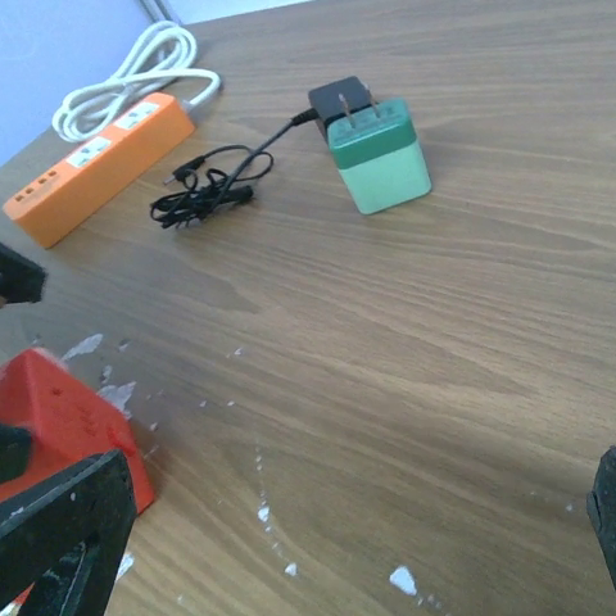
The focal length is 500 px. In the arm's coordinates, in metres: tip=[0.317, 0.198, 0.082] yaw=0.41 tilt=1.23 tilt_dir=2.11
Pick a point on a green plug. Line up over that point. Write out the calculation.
Green plug: at (381, 161)
Spot straight below the gripper: (450, 580)
Gap right in the picture: about -0.002 m
Gap up in the picture: about 0.175 m
Picture right, in the arm's axes = (cos(yaw), sin(yaw)) = (cos(0.41), sin(0.41)) = (0.917, 0.399)
Picture up, in the arm's axes = (-sin(yaw), cos(yaw)) = (-0.399, 0.917)
Move = gap right * picture right + gap up * picture up = -0.002 * (0.917, 0.399) + 0.175 * (-0.399, 0.917) = (-0.072, 0.160) m
Target = tip + move = (0.317, 0.198) + (-0.072, 0.160) = (0.245, 0.358) m
Distance to move = sqrt((-0.072)^2 + 0.160^2) = 0.175 m
Lined up before the move (within 0.02 m)? 0.175 >= 0.02, so no
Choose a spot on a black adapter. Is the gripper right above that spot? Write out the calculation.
Black adapter: at (338, 100)
Spot straight below the gripper: (450, 580)
Gap right in the picture: about -0.027 m
Gap up in the picture: about 0.257 m
Picture right, in the arm's axes = (cos(yaw), sin(yaw)) = (cos(0.41), sin(0.41)) = (0.917, 0.399)
Picture up, in the arm's axes = (-sin(yaw), cos(yaw)) = (-0.399, 0.917)
Move = gap right * picture right + gap up * picture up = -0.027 * (0.917, 0.399) + 0.257 * (-0.399, 0.917) = (-0.127, 0.225) m
Target = tip + move = (0.317, 0.198) + (-0.127, 0.225) = (0.190, 0.423) m
Distance to move = sqrt((-0.127)^2 + 0.225^2) = 0.258 m
Lined up (within 0.02 m)? 0.258 >= 0.02, so no
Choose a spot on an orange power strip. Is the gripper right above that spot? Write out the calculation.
Orange power strip: at (98, 166)
Spot straight below the gripper: (450, 580)
Gap right in the picture: about -0.231 m
Gap up in the picture: about 0.306 m
Picture right, in the arm's axes = (cos(yaw), sin(yaw)) = (cos(0.41), sin(0.41)) = (0.917, 0.399)
Picture up, in the arm's axes = (-sin(yaw), cos(yaw)) = (-0.399, 0.917)
Move = gap right * picture right + gap up * picture up = -0.231 * (0.917, 0.399) + 0.306 * (-0.399, 0.917) = (-0.334, 0.188) m
Target = tip + move = (0.317, 0.198) + (-0.334, 0.188) = (-0.017, 0.386) m
Distance to move = sqrt((-0.334)^2 + 0.188^2) = 0.383 m
Lined up (within 0.02 m)? 0.383 >= 0.02, so no
